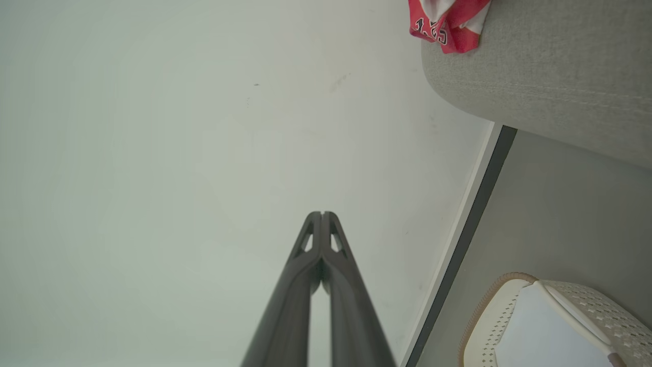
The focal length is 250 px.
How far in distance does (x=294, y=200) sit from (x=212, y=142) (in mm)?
225

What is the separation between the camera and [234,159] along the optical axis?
567 mm

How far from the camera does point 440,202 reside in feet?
2.15

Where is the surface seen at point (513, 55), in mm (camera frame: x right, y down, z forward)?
(160, -122, 196)

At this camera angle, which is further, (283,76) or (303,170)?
(303,170)

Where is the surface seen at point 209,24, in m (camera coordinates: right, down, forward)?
(-0.205, -0.329, 0.451)

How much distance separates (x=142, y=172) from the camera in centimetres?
56.4

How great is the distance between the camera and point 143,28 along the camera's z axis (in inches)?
17.52

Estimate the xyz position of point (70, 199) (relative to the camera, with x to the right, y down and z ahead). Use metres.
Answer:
(-0.596, -0.007, 0.575)

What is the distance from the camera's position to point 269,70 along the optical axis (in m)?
0.49

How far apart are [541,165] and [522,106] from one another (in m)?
0.41

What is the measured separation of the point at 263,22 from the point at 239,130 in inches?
8.28

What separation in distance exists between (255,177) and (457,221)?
0.55 m

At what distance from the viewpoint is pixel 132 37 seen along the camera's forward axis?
450 millimetres

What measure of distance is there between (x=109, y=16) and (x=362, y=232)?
69.7 centimetres

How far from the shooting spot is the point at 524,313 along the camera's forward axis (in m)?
0.44

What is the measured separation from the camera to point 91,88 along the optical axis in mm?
480

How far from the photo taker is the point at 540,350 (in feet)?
1.34

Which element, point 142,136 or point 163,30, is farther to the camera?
point 142,136

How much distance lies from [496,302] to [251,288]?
0.61 meters

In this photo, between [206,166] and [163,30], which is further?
[206,166]
